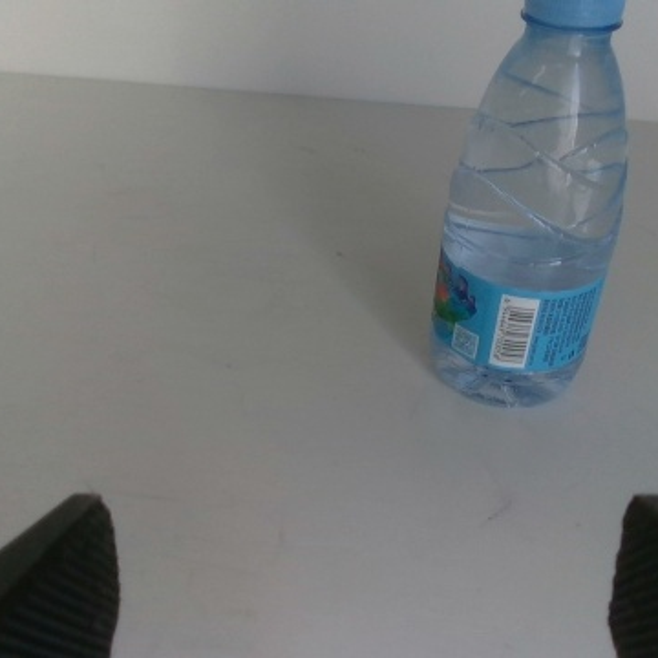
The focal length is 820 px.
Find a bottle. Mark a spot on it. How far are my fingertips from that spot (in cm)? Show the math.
Where the fingertips would meet: at (365, 556), depth ≈ 11.9 cm
Bottle: at (540, 174), depth ≈ 27.7 cm
Forward = object depth - fingertip depth = 27.7 - 11.9 = 15.8 cm
Right of the fingertips ≈ 6.8 cm
Down from the fingertips ≈ -8.5 cm
Total distance = √(forward² + right² + down²) = √(15.8² + 6.8² + (-8.5)²) = 19.2 cm
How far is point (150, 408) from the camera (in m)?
0.33
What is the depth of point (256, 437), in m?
0.32
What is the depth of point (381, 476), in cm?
30.8
